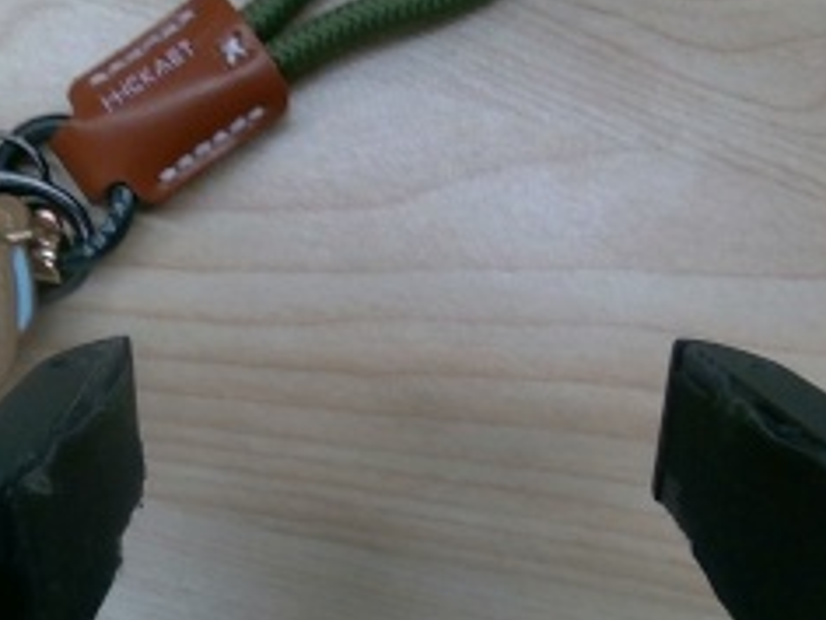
the brown leather tag at 183,96 end-to-end length - 3.8 cm
object width the brown leather tag at 183,96 - 2.4 cm
distance from camera to the brown leather tag at 183,96 - 12.7 cm
